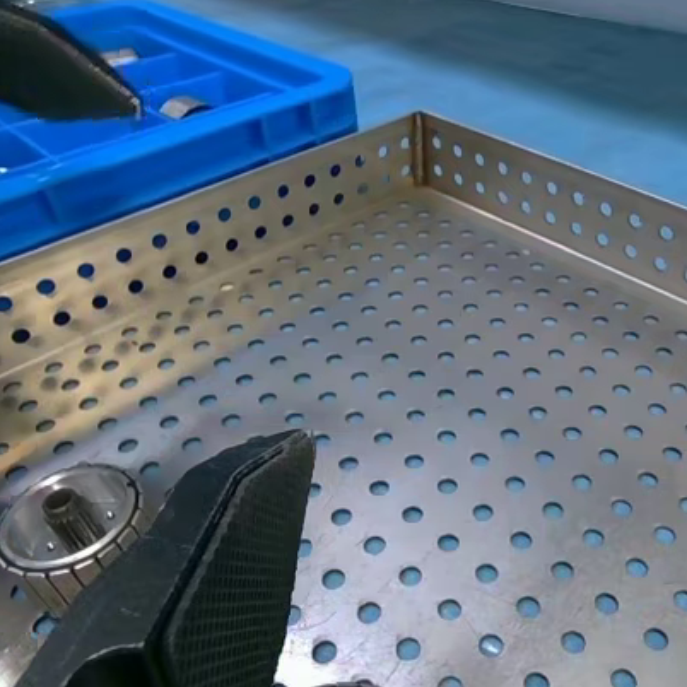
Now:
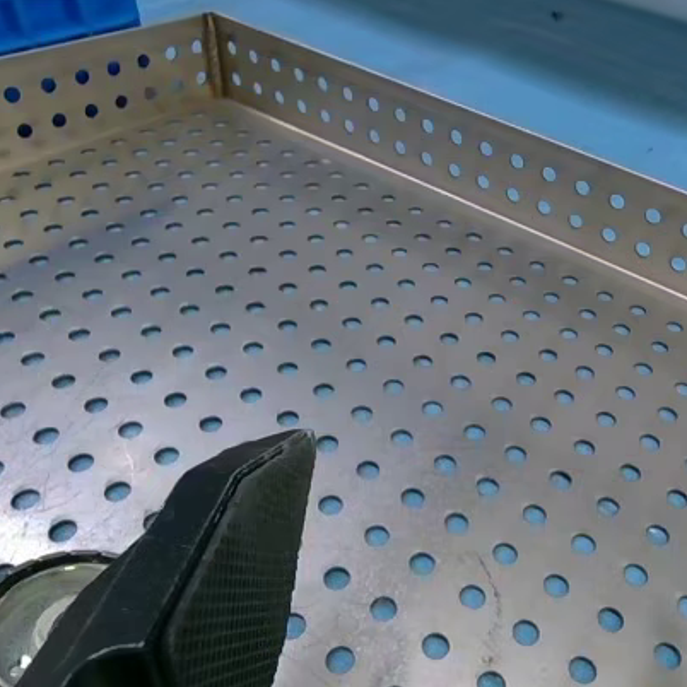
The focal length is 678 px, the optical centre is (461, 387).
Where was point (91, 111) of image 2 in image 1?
[313, 210]
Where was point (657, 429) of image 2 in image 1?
out of view
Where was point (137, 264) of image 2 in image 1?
[361, 364]
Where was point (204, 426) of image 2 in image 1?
[435, 540]
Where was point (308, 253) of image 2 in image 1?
[517, 354]
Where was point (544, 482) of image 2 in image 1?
out of view
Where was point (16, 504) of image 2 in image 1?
hidden
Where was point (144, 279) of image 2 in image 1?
[369, 380]
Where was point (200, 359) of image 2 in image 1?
[427, 468]
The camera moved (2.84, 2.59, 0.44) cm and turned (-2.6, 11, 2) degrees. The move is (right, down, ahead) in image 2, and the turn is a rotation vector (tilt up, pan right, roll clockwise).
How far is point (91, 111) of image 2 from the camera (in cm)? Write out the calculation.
In image 1: (313, 210)
Lens distortion: small
Corrected for the turn = (313, 210) rotated by (2.6, -11, -2) degrees = (158, 172)
Shift in x = 158 - 91 = 67 px
Pixels from centre = 158 - 461 = -303 px
Depth = (focal length * move right - pixels from centre * move ahead) / shift = (678 * 2.84 - (-303) * 0.44) / 67 = (1925.52 - (-133.32)) / 67 = 2058.84 / 67 = 30.7 cm
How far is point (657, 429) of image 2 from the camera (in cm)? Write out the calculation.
In image 1: out of view, so can't triangulate
Depth: about 20.8 cm
